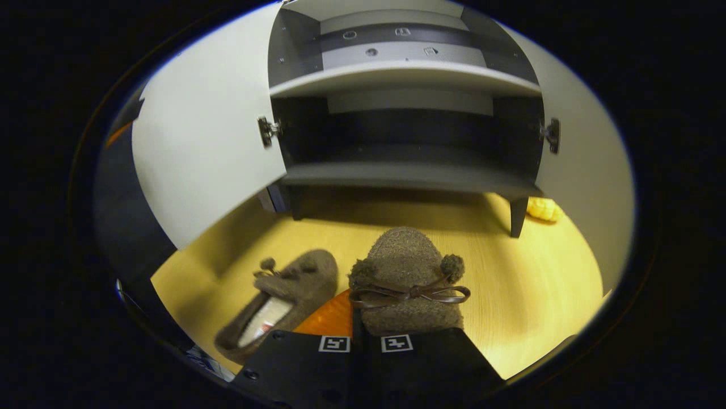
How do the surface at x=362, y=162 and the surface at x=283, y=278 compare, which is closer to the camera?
surface at x=283, y=278
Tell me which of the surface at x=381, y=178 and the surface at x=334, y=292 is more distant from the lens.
surface at x=381, y=178
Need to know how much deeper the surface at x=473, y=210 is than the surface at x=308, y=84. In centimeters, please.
13.7
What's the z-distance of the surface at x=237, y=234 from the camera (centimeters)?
36.1
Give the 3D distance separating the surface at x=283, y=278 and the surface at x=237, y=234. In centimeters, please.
29.9
